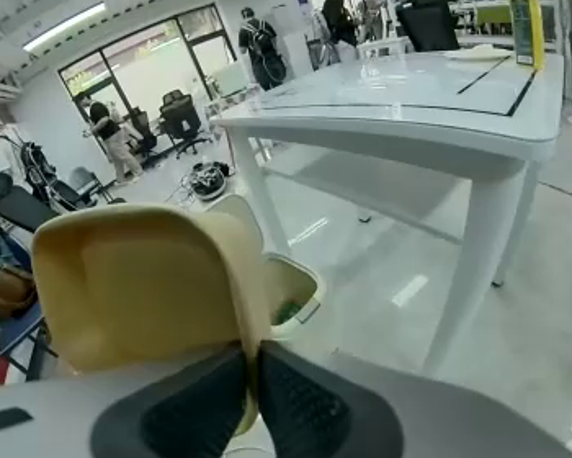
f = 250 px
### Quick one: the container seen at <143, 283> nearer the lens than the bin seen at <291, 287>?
Yes.

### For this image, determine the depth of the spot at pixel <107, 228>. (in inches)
About 5.0 inches.

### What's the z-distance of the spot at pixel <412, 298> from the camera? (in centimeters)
About 93.9 centimeters.

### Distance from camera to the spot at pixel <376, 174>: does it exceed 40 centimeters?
Yes.

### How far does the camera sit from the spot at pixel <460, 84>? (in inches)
Somewhere near 12.5 inches.

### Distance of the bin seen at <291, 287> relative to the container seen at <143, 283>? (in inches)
About 30.0 inches.

